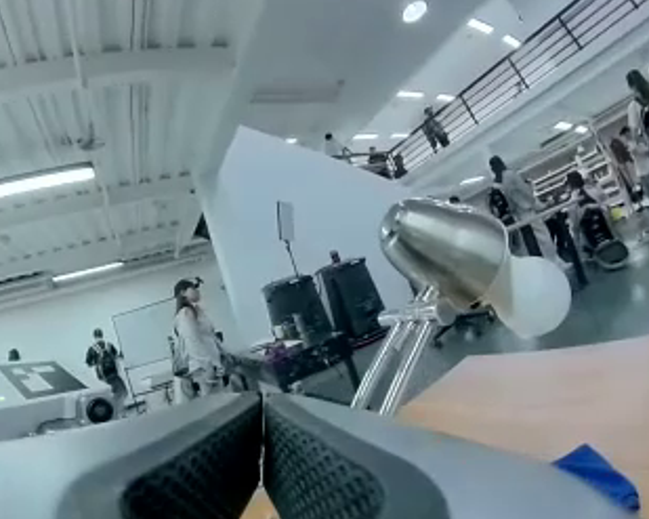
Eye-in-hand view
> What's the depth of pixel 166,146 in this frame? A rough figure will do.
268 cm.
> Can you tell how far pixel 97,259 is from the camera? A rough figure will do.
373 cm.
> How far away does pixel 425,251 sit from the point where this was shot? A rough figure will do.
16 cm.
